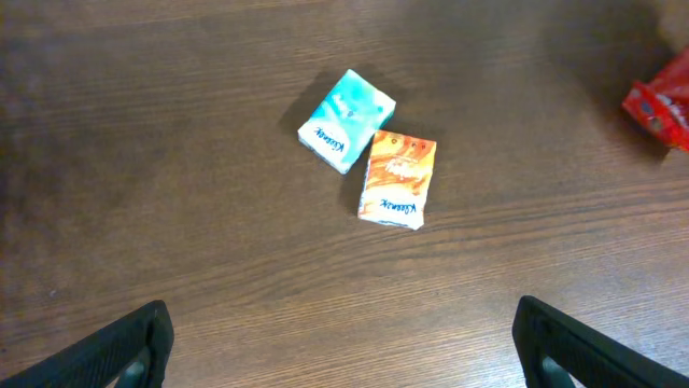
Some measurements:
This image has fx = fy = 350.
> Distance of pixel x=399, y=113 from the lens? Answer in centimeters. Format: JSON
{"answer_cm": 33.2}
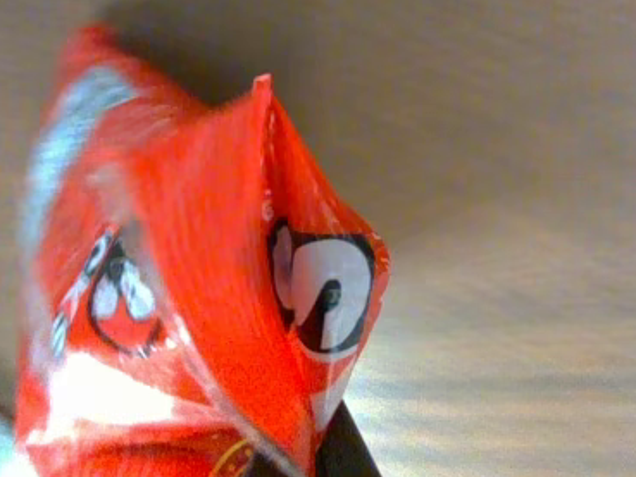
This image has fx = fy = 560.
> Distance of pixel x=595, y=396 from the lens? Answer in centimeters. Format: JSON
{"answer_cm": 13.4}
